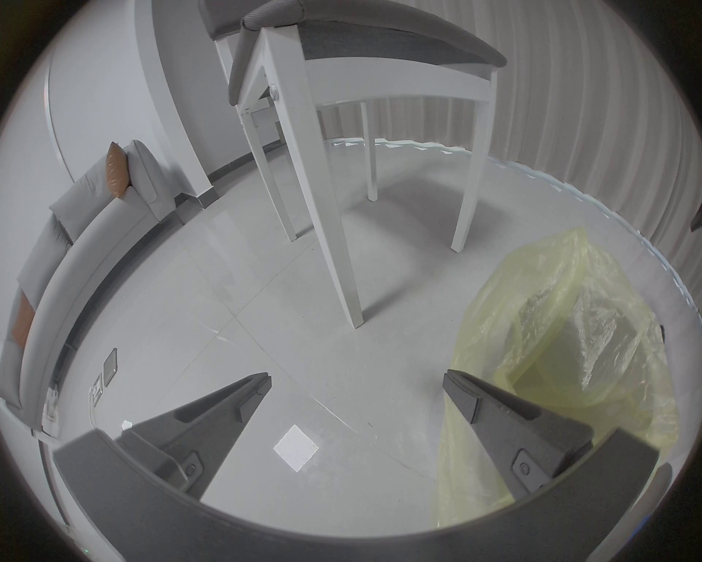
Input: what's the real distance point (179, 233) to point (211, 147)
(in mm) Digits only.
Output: 1198
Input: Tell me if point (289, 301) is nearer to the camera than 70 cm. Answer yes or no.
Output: yes
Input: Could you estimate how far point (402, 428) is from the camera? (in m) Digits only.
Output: 0.25
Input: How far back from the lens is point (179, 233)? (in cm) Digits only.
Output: 87
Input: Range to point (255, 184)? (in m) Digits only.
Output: 1.07
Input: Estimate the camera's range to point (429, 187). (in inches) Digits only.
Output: 28
